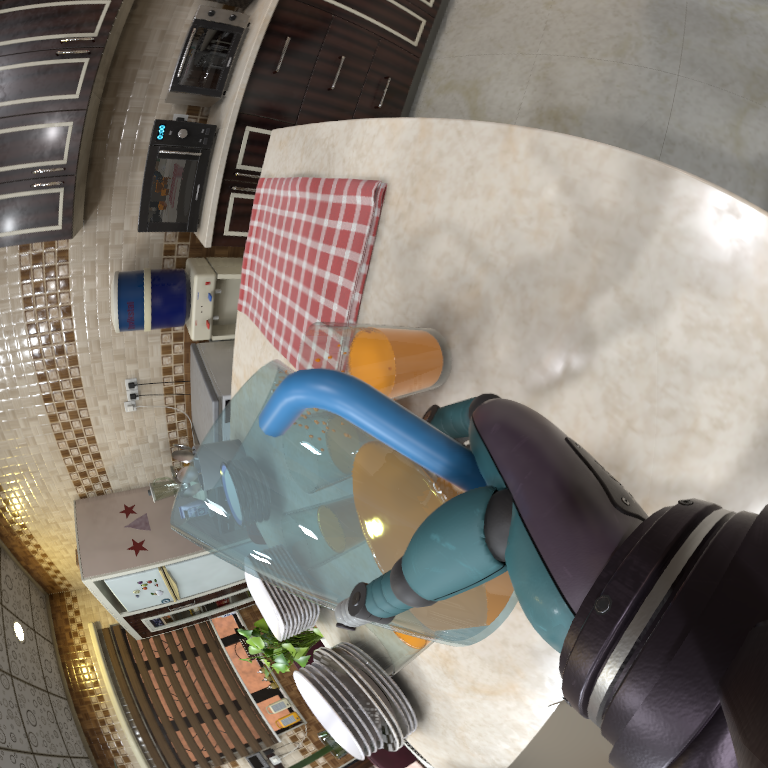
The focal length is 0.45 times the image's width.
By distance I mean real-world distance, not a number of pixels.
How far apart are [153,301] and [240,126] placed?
906mm

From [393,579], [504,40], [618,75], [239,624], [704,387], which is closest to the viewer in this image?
[393,579]

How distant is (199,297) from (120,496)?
1.863m

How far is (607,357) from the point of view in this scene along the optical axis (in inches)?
7.83

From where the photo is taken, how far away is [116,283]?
1.267m

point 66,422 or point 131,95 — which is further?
point 66,422

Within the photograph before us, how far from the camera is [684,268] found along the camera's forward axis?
0.148m

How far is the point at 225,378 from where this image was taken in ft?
5.575

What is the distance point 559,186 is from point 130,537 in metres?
2.870

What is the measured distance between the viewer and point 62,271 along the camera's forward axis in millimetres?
1218

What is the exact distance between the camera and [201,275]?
147.4 centimetres

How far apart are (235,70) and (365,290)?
1.465 meters

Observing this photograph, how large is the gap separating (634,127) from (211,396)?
208.3 cm

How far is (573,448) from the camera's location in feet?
0.314

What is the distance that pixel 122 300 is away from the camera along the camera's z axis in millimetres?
1291

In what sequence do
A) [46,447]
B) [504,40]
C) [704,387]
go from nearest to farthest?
[704,387] → [504,40] → [46,447]

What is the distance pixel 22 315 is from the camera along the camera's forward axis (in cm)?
114.1

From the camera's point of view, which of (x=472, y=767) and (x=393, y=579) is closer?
(x=393, y=579)

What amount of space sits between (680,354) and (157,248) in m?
2.119

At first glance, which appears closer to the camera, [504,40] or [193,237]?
[504,40]

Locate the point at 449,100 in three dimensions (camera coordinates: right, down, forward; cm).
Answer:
(31.2, -134.9, 124.9)

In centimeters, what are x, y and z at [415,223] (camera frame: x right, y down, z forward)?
(3.1, -15.6, 31.2)

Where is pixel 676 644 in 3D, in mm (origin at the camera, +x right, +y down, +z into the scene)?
(46, 41, 29)
